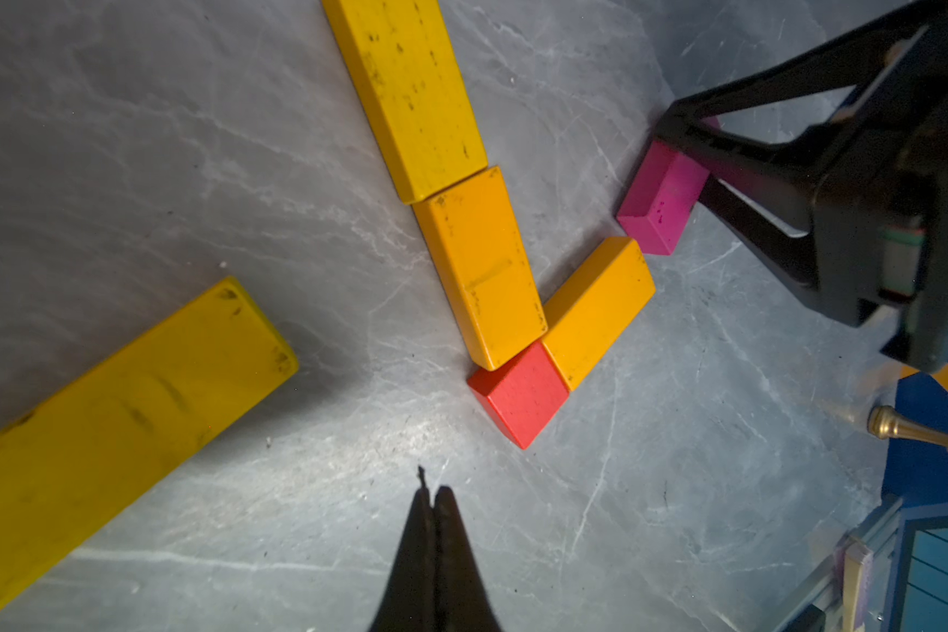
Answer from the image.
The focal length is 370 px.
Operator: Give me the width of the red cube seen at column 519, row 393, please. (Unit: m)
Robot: My estimate is 0.033 meters.
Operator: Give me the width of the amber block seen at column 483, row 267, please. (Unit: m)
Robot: My estimate is 0.031 meters.
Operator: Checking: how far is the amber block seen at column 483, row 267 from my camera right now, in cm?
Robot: The depth is 12.4 centimeters.
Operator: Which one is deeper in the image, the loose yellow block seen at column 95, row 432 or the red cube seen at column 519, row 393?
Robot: The red cube sits farther back.
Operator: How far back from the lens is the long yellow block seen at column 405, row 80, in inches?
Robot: It's roughly 4.2 inches from the lens.
